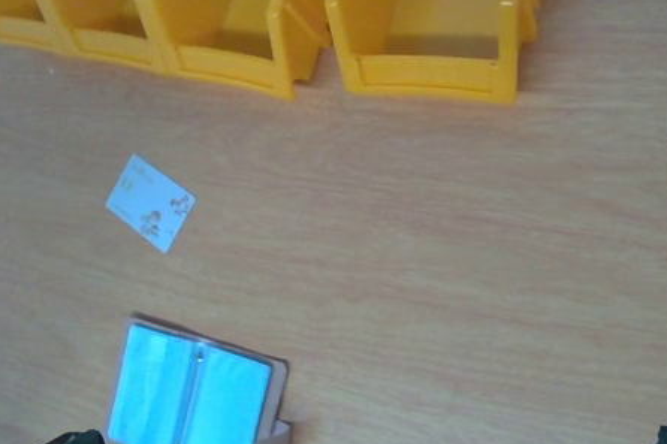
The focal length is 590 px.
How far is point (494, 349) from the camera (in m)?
0.378
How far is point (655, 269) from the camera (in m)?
0.349
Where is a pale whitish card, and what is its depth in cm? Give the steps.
Position in the image: (147, 199)
Edge pixels: (132, 228), (167, 178)
Size in the image = sqrt((167 - 132)^2 + (228 - 178)^2) = 61 px
Actual size ≈ 5.4 cm
Depth = focal length * actual size / size in the image = 590 * 5.4 / 61 = 52.2 cm
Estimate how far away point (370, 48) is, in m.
0.411
